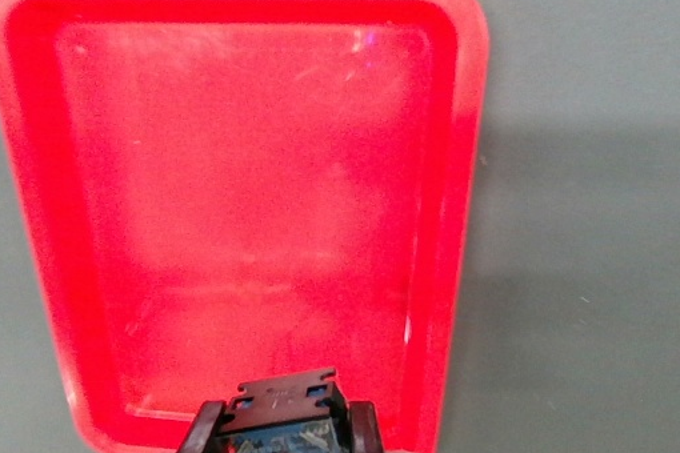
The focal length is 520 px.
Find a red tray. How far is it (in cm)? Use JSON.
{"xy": [242, 145], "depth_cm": 31.5}
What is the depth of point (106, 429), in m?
0.396
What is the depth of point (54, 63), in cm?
30.0
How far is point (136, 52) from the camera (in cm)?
29.8
